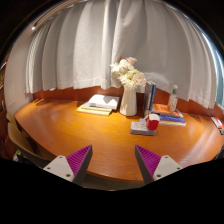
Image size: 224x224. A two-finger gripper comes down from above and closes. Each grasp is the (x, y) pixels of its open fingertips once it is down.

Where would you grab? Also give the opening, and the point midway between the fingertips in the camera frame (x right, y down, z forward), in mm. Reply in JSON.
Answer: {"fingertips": [[147, 117], [158, 126]], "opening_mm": 88, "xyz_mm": [206, 51, 412]}

